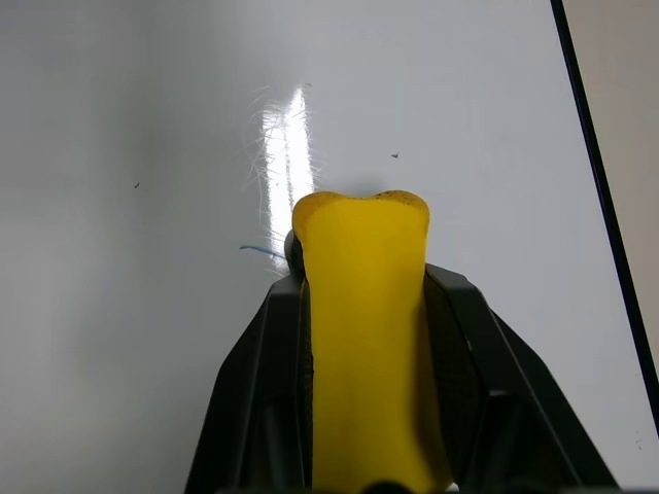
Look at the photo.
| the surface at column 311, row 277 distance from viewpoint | 8.9 centimetres |
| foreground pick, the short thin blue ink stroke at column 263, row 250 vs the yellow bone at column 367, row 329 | The yellow bone |
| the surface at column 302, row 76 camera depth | 12.6 centimetres |
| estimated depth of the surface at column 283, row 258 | 11.4 centimetres |
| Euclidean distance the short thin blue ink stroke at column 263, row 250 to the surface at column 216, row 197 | 2.0 centimetres |
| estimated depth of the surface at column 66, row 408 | 9.7 centimetres |
